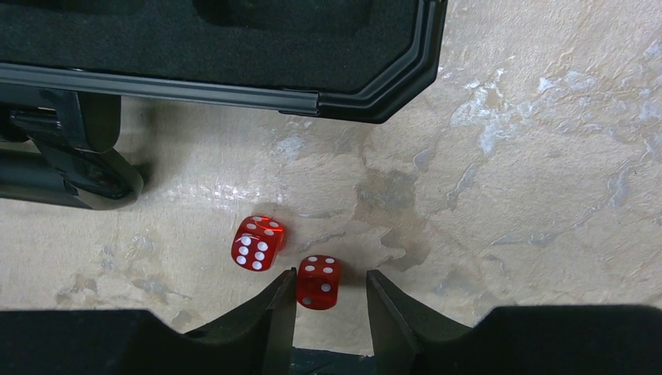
Could you tell me the width of the red die located at (258, 242)? 2 cm.
Please report the distance between the lens and the red die located at (258, 242). 14 cm.
